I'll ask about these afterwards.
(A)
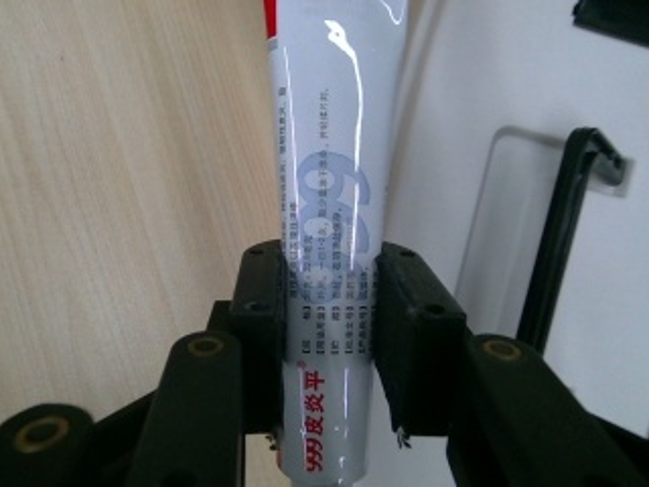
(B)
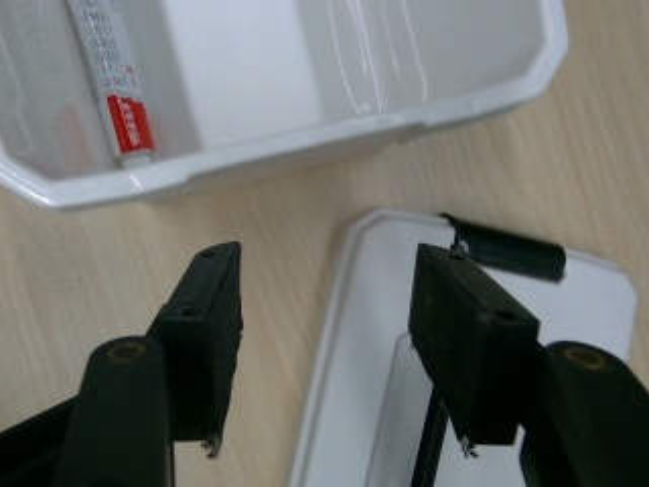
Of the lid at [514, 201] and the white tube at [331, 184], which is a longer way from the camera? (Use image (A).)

the lid

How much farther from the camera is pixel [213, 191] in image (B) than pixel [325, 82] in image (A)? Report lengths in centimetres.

16.0 cm

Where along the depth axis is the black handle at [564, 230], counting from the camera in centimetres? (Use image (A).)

15.6 cm

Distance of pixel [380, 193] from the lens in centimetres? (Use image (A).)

9.4 cm

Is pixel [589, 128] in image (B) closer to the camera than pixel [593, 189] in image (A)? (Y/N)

N

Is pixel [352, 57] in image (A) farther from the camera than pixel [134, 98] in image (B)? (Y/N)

N

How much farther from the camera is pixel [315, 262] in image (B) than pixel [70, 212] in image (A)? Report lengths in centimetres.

8.5 cm

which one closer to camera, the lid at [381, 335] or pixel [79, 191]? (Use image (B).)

pixel [79, 191]

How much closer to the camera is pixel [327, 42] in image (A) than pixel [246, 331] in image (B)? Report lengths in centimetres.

16.7 cm

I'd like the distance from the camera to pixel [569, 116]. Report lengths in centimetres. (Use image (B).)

29.4 cm

